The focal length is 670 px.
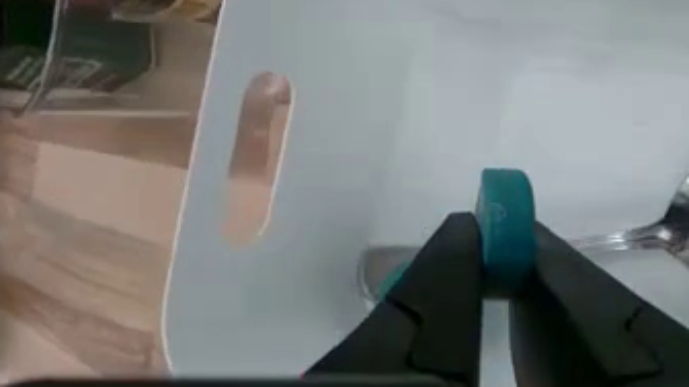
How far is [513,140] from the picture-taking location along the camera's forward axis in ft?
0.714

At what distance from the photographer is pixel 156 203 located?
39.1 cm

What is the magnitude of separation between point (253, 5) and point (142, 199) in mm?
234

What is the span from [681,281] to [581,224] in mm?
34

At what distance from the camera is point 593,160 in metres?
0.197

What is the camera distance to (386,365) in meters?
0.062

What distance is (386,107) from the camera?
229 mm

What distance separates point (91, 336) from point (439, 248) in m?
0.399

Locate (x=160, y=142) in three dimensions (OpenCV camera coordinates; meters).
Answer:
(-0.101, -0.030, 0.390)

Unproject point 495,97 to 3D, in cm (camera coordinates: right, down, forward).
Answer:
(5.2, -3.3, 22.2)

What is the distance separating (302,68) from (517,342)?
13.7 centimetres

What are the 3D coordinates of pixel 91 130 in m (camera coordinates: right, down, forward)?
(-0.162, -0.042, 0.454)

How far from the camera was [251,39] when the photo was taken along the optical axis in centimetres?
19.8

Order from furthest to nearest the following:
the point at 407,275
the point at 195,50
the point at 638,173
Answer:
1. the point at 195,50
2. the point at 638,173
3. the point at 407,275

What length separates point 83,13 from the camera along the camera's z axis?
1.193 feet

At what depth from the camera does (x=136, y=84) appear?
400mm

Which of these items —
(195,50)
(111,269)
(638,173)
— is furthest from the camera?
(111,269)

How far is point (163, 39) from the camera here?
0.386 meters

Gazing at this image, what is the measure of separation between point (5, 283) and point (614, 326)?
0.562 metres

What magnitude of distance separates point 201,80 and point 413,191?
165mm

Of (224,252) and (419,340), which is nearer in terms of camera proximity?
(419,340)

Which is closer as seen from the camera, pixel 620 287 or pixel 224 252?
pixel 620 287
